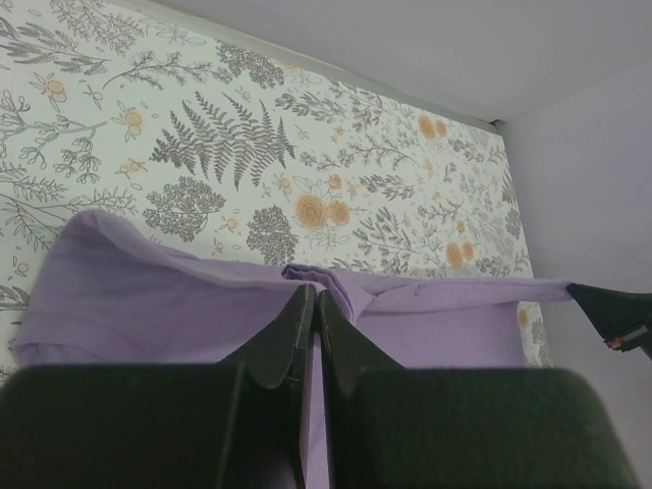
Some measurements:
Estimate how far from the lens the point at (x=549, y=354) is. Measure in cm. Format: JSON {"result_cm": 70.6}
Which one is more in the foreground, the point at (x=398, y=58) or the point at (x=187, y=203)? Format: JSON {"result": "point at (x=187, y=203)"}
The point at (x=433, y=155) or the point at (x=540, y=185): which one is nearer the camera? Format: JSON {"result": "point at (x=433, y=155)"}
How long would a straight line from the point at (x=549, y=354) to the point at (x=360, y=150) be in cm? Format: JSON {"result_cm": 51.6}
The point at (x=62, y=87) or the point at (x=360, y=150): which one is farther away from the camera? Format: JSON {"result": "point at (x=360, y=150)"}
